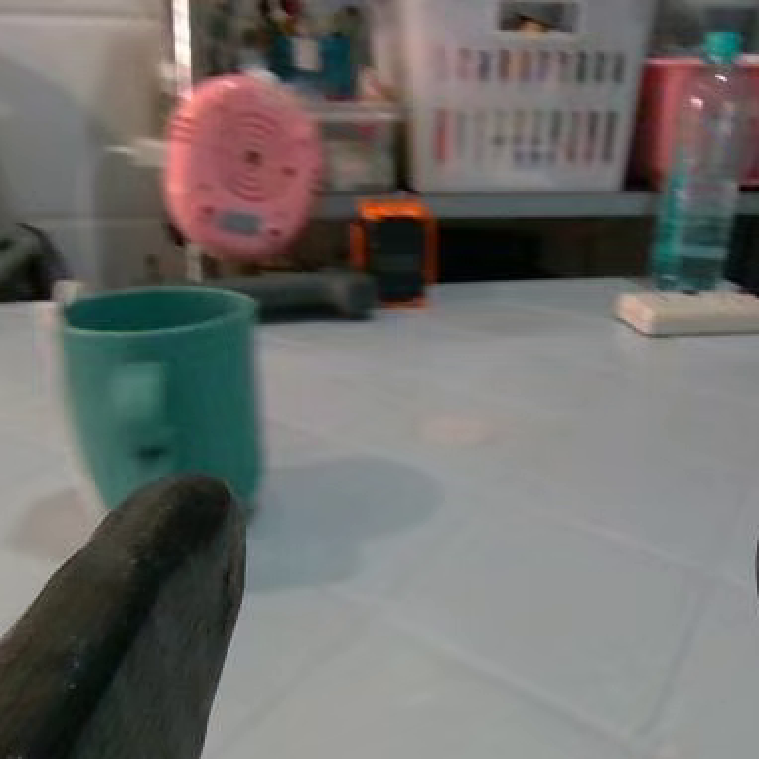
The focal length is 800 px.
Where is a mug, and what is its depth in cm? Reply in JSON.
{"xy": [163, 398], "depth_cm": 29.1}
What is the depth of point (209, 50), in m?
0.678
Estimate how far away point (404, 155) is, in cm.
78.5
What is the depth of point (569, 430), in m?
0.468
